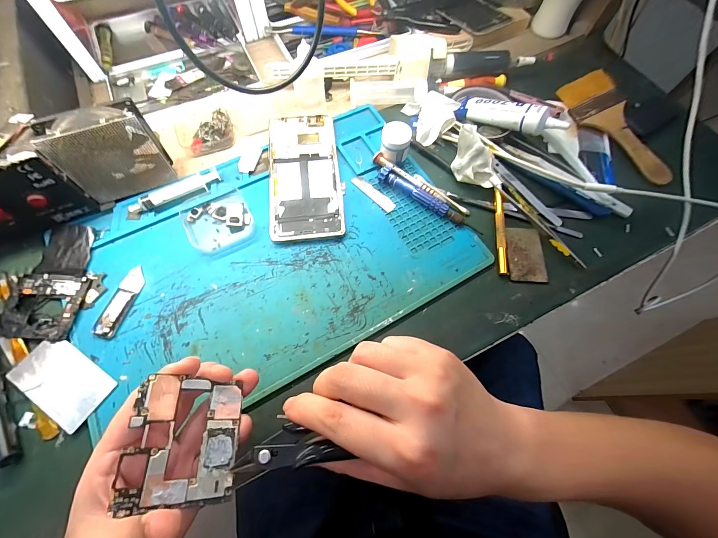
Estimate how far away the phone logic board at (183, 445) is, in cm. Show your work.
Edges: (173, 374), (173, 508)
Physical span across the view ≈ 7.7 cm
Span in pixels = 508 - 374 = 134 px
Focal length ≈ 320 px
Distance = focal length × physical span / span in pixels = 320 × 7.7 / 134 = 18.4 cm
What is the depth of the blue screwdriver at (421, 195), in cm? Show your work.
Edges: (379, 171), (464, 221)
Physical span across the view ≈ 10.6 cm
Span in pixels = √((464 - 379)² + (221 - 171)²) = 99 px
Distance = focal length × physical span / span in pixels = 320 × 10.6 / 99 = 34.3 cm
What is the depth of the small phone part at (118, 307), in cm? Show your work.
Edges: (141, 266), (98, 337)
Physical span across the view ≈ 7.6 cm
Span in pixels = √((141 - 98)² + (337 - 266)²) = 83 px
Distance = focal length × physical span / span in pixels = 320 × 7.6 / 83 = 29.3 cm
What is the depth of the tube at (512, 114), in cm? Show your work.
Edges: (455, 110), (570, 124)
Physical span across the view ≈ 13.3 cm
Span in pixels = √((570 - 455)² + (124 - 110)²) = 116 px
Distance = focal length × physical span / span in pixels = 320 × 13.3 / 116 = 36.7 cm
